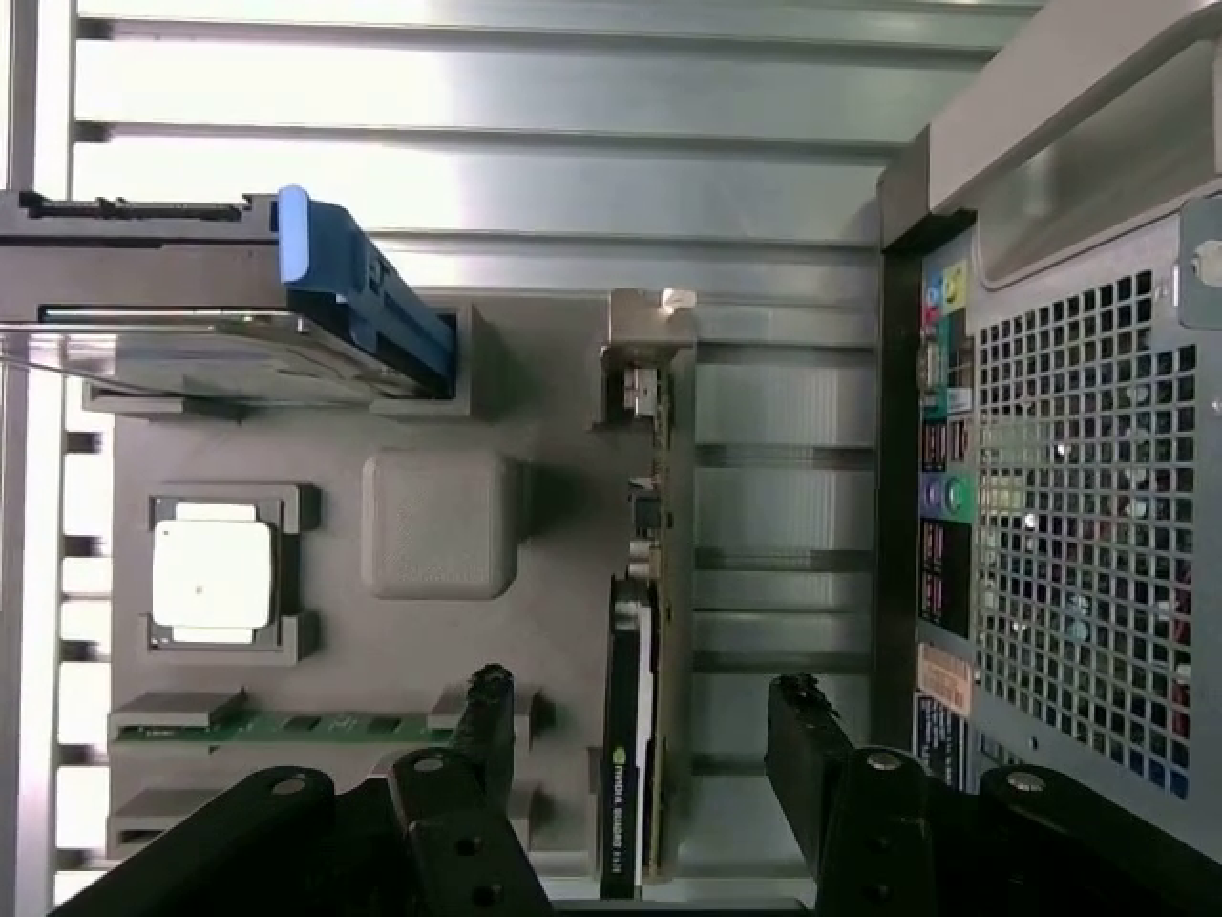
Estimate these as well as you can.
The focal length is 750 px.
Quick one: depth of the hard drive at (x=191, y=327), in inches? 5.5 in
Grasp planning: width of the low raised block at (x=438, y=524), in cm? 3.0 cm
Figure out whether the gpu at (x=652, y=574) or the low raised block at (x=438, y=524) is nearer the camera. the low raised block
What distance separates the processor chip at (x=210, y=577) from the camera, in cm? 26.4 cm
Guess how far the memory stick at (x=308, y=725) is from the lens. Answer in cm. 26.9 cm
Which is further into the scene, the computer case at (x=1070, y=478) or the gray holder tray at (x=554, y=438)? the gray holder tray
